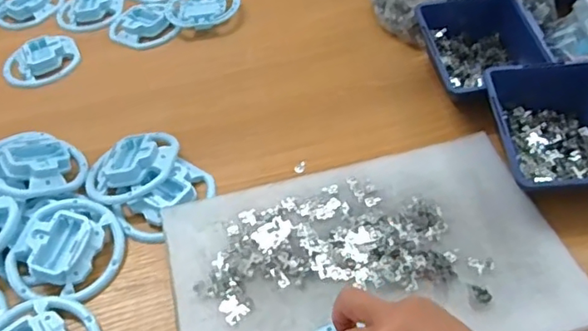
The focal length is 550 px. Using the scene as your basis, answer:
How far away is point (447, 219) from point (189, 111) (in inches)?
12.49

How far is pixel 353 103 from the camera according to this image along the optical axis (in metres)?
0.633

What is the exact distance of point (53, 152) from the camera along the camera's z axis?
22.48 inches

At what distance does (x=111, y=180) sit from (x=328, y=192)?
0.220 meters

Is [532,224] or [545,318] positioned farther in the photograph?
[532,224]

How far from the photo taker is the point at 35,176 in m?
0.544

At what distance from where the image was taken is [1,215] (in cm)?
52.5

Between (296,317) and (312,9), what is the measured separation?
438 millimetres

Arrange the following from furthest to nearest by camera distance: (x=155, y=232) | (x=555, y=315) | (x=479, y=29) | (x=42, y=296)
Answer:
(x=479, y=29) → (x=155, y=232) → (x=42, y=296) → (x=555, y=315)

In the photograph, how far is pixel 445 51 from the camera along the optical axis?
0.638m

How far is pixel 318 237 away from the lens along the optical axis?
0.512m

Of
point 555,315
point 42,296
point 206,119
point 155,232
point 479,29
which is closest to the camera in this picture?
point 555,315

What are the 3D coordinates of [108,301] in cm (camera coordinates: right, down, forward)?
(-16.5, 12.0, 49.4)

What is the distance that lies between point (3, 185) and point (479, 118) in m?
0.487

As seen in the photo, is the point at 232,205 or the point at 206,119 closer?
the point at 232,205

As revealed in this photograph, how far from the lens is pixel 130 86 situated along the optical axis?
694mm

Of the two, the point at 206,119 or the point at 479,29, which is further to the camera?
the point at 479,29

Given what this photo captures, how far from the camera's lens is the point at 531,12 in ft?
2.060

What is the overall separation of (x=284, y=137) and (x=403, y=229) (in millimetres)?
172

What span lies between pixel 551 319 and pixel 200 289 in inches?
11.17

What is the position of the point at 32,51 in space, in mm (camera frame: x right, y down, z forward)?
(-349, -152, 715)

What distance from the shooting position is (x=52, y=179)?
1.812 feet

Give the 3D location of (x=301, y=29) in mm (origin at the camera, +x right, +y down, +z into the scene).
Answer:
(9, -181, 721)
